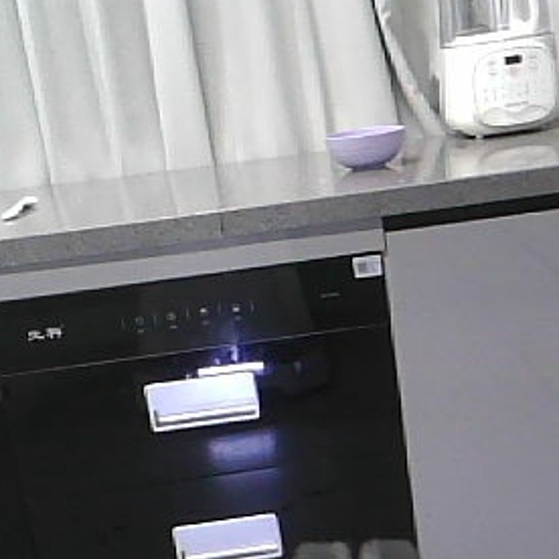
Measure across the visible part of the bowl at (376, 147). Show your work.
Actual span ≈ 12.0 cm
Edge pixels: (330, 154), (404, 143)
Span in pixels = √((404 − 330)² + (154 − 143)²) = 75 px
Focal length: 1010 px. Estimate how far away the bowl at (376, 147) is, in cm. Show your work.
Distance = focal length × actual span / span in pixels = 1010 × 12.0 / 75 = 161.6 cm
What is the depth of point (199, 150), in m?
2.014
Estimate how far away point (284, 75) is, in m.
1.993
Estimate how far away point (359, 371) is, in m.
1.519
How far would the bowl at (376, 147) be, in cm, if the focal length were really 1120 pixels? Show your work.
Distance = focal length × actual span / span in pixels = 1120 × 12.0 / 75 = 179.2 cm
